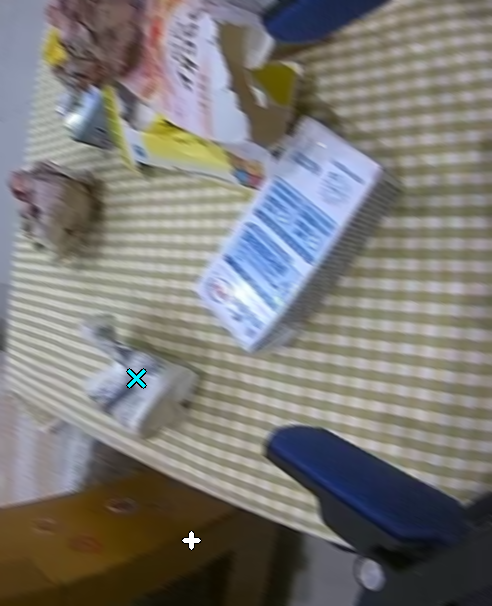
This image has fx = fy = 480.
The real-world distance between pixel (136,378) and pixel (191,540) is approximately 5.6 in.
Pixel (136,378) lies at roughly 10.5 in from the camera.
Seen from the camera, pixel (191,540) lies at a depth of 12.4 in.
